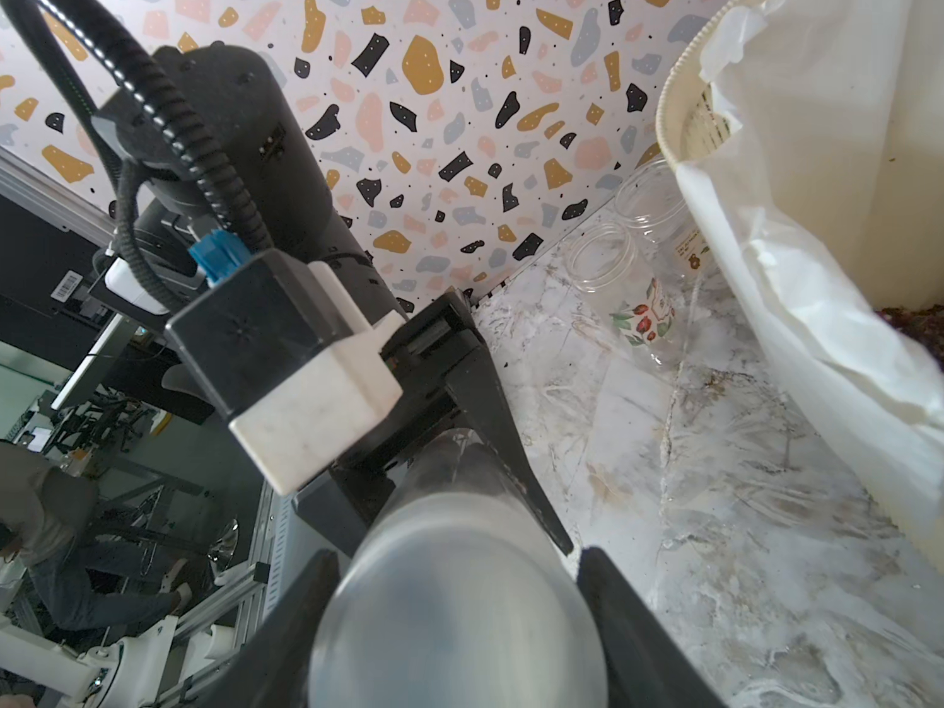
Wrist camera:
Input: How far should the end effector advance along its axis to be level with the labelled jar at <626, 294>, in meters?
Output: 0.290 meters
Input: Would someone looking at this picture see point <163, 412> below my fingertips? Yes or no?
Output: no
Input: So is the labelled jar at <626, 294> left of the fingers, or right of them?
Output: right
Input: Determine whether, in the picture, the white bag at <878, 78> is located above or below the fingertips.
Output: above
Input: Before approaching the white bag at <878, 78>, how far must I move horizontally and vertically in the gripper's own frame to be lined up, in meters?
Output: right 0.213 meters, then up 0.098 meters
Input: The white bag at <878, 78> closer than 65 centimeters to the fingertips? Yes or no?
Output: yes
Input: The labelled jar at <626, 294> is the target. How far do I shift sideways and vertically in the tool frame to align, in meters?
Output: right 0.146 meters, then down 0.055 meters
